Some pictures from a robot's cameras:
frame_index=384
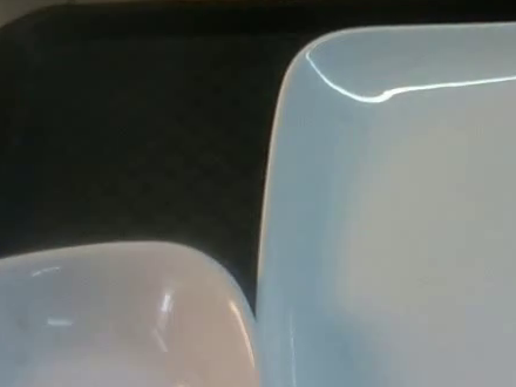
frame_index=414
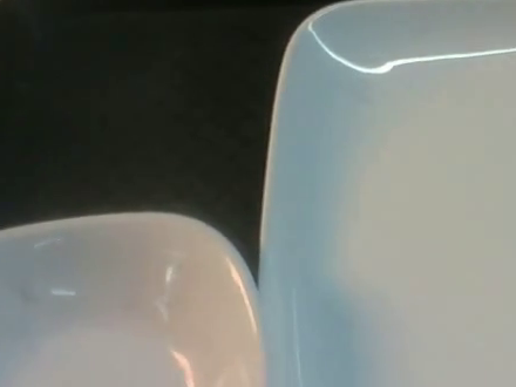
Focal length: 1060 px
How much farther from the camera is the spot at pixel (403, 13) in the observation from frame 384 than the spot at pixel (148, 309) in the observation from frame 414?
9.6 centimeters
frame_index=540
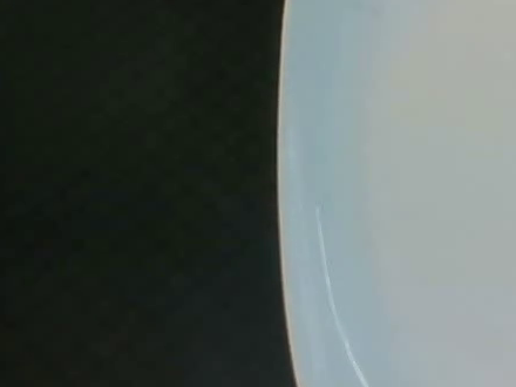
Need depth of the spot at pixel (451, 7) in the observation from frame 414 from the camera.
Roughly 43.1 centimeters
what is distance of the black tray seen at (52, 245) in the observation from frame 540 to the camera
Roughly 38.3 centimeters
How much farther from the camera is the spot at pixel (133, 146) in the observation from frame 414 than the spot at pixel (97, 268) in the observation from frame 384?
6.4 centimeters
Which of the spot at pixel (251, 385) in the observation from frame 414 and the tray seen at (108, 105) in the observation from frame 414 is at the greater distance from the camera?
The tray seen at (108, 105) in the observation from frame 414
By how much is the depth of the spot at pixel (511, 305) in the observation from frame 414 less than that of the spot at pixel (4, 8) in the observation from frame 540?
8.6 centimeters
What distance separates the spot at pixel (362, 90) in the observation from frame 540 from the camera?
Roughly 40.1 centimeters
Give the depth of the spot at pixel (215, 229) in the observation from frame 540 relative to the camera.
Roughly 37.7 centimeters
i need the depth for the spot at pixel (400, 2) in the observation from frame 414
Roughly 43.1 centimeters
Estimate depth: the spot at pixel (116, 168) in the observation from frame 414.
Roughly 43.2 centimeters
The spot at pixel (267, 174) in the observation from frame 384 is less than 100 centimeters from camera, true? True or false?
True
